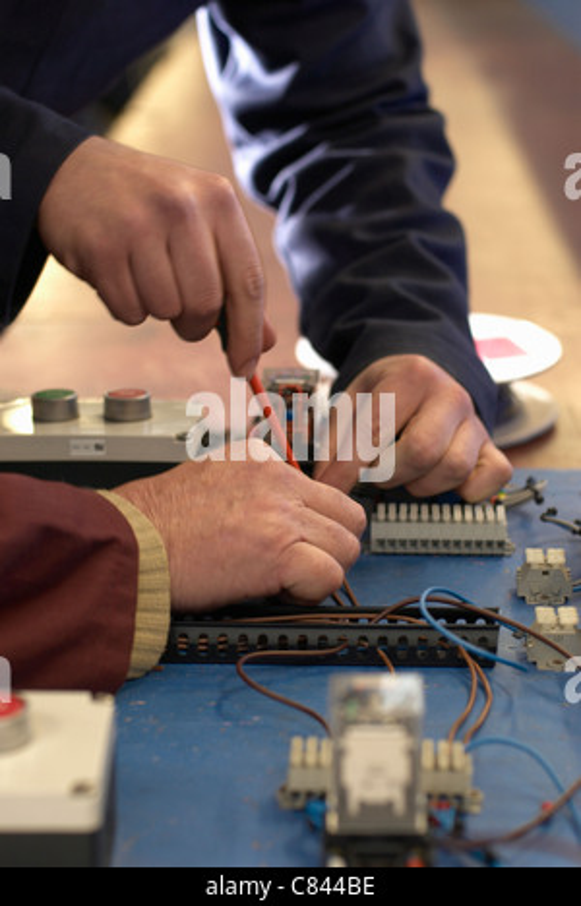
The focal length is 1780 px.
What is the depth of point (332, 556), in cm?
78.6
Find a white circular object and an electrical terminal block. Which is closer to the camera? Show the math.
White circular object: at (514, 347), depth ≈ 110.2 cm
Electrical terminal block: at (440, 529), depth ≈ 87.7 cm
Depths: 87.7 < 110.2
Closer to the camera: electrical terminal block
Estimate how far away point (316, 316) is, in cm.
108.6
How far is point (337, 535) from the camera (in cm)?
79.3
